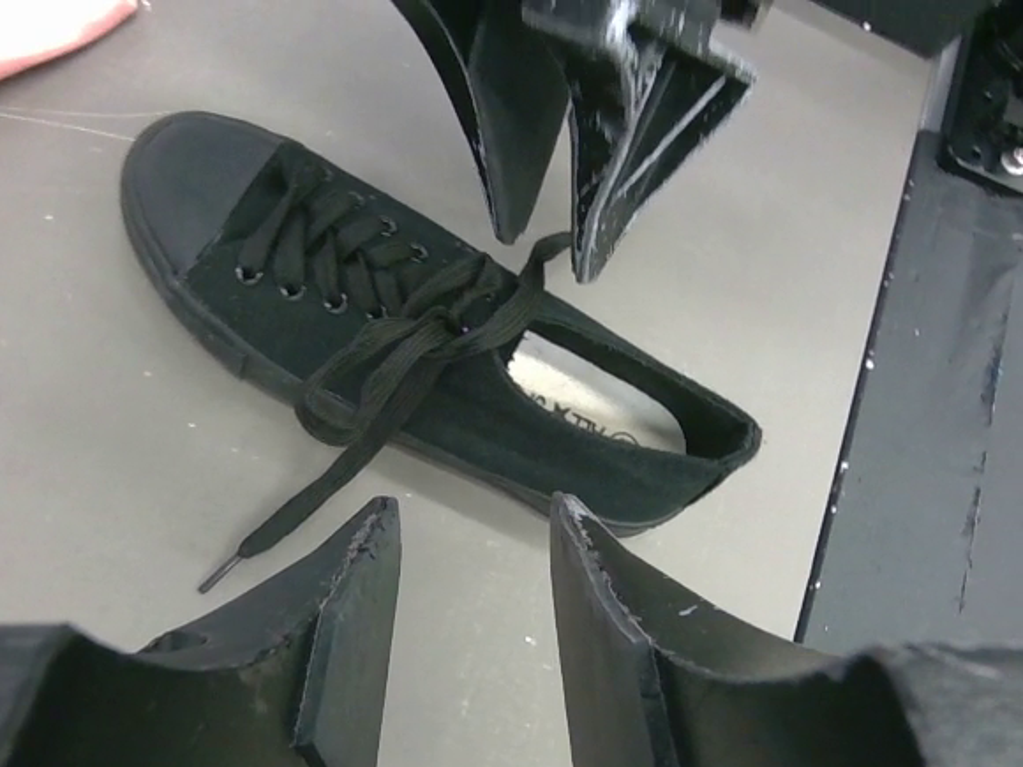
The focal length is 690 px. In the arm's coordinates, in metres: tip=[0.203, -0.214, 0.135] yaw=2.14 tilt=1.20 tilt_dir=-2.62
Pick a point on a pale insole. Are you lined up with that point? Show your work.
Pale insole: at (558, 379)
Going straight down, the gripper lands at: (434, 575)
Gap right in the image ≈ 0.046 m
Gap up in the image ≈ 0.075 m
Image right, in the arm's axes = (cos(yaw), sin(yaw)) = (cos(2.14), sin(2.14)) = (-0.539, 0.842)
Image up, in the arm's axes = (-sin(yaw), cos(yaw)) = (-0.842, -0.539)
Move = gap right · image right + gap up · image up = 0.046 · (-0.539, 0.842) + 0.075 · (-0.842, -0.539) = (-0.088, -0.002) m
New position = tip + move = (0.203, -0.214) + (-0.088, -0.002) = (0.115, -0.216) m
Length of the move = √((-0.088)² + (-0.002)²) = 0.088 m
Lined up (within 0.02 m)? 0.088 ≥ 0.02, so no
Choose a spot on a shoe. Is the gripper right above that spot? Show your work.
Shoe: at (327, 291)
Going straight down, the gripper lands at: (434, 575)
Gap right in the image ≈ -0.043 m
Gap up in the image ≈ 0.090 m
Image right, in the arm's axes = (cos(yaw), sin(yaw)) = (cos(2.14), sin(2.14)) = (-0.539, 0.842)
Image up, in the arm's axes = (-sin(yaw), cos(yaw)) = (-0.842, -0.539)
Move = gap right · image right + gap up · image up = -0.043 · (-0.539, 0.842) + 0.090 · (-0.842, -0.539) = (-0.053, -0.085) m
New position = tip + move = (0.203, -0.214) + (-0.053, -0.085) = (0.150, -0.299) m
Length of the move = √((-0.053)² + (-0.085)²) = 0.100 m
Lined up (within 0.02 m)? 0.100 ≥ 0.02, so no
